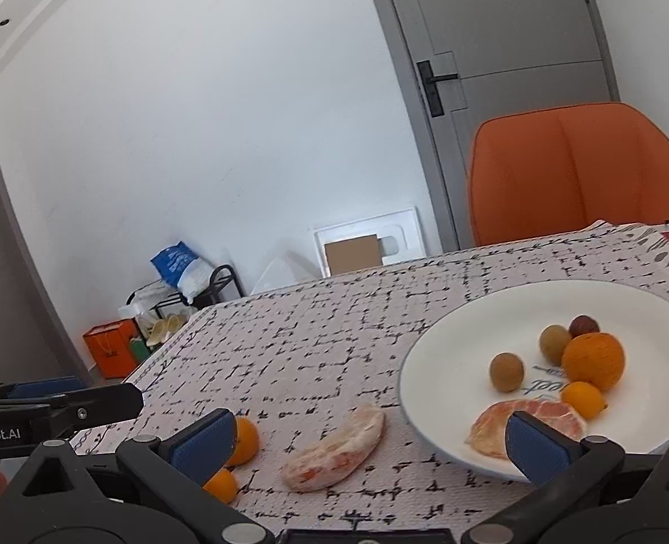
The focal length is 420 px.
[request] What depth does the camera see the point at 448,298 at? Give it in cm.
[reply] approximately 42.7cm
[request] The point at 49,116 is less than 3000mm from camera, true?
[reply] yep
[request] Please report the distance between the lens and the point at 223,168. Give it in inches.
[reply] approximately 74.9in
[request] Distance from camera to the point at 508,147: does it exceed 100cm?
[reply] nope
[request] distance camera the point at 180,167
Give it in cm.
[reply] approximately 194.8cm
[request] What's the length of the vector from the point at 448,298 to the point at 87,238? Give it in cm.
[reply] approximately 244.8cm
